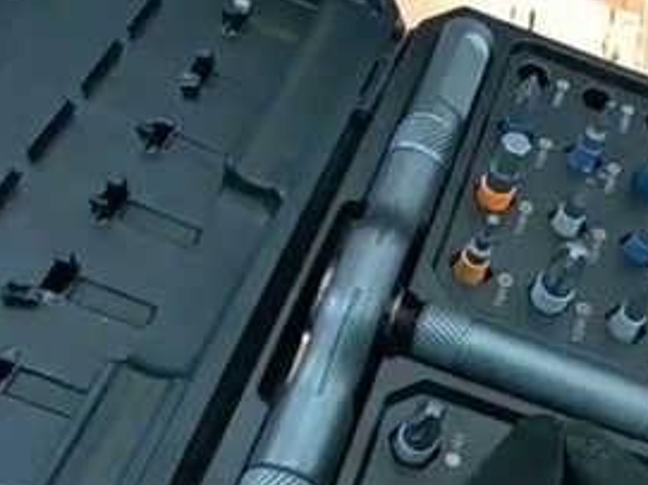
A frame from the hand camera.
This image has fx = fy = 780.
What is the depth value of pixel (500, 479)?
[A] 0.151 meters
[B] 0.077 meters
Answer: B
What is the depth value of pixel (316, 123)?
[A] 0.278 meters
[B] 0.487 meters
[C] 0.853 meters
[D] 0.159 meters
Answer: D
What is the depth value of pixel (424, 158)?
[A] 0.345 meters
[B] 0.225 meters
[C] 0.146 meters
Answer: C
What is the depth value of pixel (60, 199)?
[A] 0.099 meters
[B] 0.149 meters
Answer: B
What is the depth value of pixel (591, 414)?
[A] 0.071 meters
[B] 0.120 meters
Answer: B
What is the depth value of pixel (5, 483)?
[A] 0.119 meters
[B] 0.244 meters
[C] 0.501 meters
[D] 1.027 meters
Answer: A
